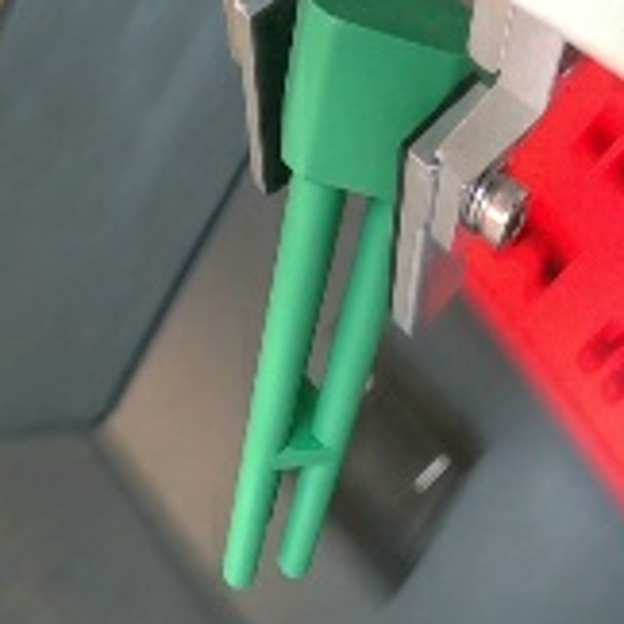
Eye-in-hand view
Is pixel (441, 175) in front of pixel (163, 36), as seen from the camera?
yes

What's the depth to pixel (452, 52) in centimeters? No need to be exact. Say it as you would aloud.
eleven centimetres

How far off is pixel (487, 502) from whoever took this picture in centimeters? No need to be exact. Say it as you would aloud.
forty-five centimetres

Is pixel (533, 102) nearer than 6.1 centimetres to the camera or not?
no

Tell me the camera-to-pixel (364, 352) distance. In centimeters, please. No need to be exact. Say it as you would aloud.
fifteen centimetres

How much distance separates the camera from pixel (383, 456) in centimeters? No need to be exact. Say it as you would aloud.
forty-seven centimetres

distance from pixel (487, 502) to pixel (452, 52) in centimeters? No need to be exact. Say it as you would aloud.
thirty-eight centimetres

